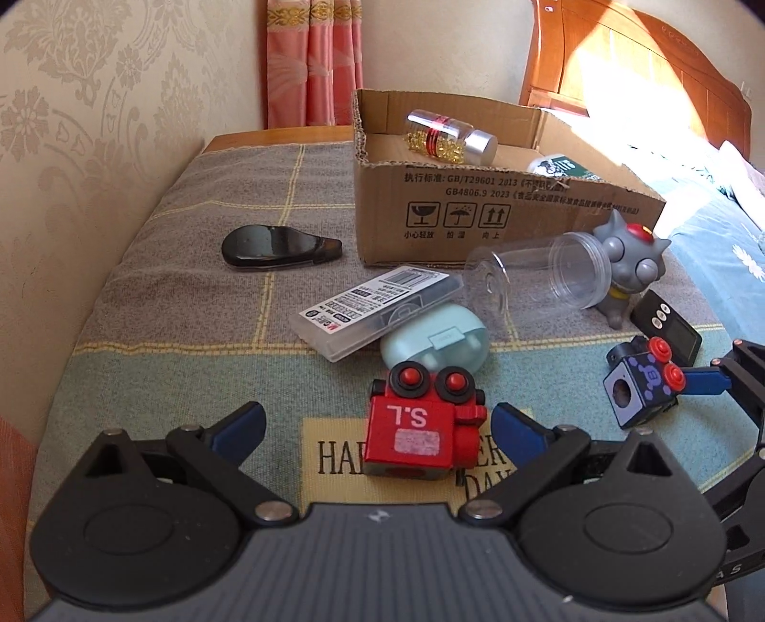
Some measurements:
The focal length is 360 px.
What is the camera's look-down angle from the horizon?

48°

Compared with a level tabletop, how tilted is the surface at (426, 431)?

3°

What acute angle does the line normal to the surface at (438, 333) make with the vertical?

2°

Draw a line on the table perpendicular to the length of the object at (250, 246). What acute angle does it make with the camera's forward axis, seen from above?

2°

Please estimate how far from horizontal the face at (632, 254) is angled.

59°

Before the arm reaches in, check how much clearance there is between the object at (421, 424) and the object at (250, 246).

112 millimeters

